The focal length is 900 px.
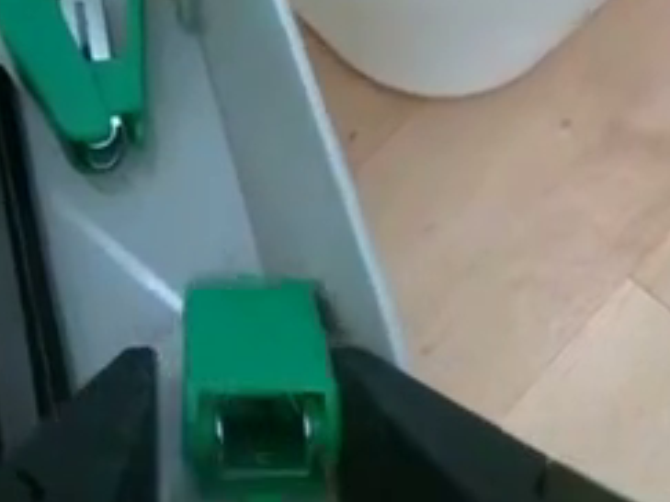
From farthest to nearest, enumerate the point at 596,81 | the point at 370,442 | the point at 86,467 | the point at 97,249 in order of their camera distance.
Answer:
the point at 596,81, the point at 97,249, the point at 370,442, the point at 86,467

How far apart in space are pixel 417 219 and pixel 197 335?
0.069 m

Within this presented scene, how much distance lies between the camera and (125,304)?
0.501 feet

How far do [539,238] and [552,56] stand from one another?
0.036m

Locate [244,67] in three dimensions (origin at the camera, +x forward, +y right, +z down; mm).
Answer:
(138, -14, -28)

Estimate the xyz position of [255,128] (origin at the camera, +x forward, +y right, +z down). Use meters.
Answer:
(0.142, -0.013, -0.019)

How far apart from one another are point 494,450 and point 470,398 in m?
0.076

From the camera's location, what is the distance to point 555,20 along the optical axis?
15.0 centimetres

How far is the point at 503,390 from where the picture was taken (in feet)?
0.519

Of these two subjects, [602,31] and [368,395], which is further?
[602,31]

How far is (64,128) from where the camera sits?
14.1 centimetres

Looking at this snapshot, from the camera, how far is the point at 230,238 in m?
0.158

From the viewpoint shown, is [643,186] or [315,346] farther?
[643,186]

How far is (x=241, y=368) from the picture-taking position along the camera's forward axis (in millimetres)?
101

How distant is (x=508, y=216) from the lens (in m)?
0.167

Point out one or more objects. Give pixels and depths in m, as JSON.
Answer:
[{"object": "small green stapler", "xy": [257, 379], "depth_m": 0.099}]

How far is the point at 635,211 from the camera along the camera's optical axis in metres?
0.170

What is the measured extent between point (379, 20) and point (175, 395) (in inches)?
2.81
